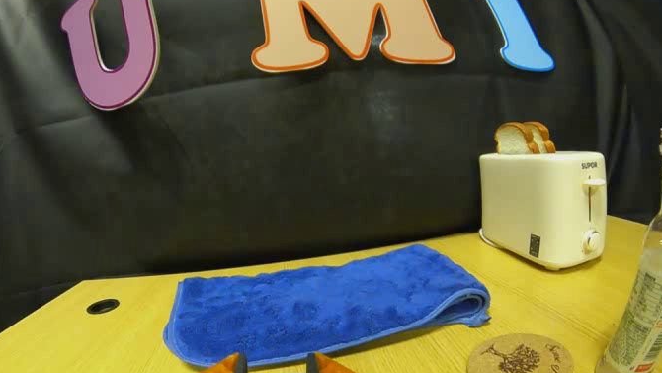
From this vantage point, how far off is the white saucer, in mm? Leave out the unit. no white saucer in this image
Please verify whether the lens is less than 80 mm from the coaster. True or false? false
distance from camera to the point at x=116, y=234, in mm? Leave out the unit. 457
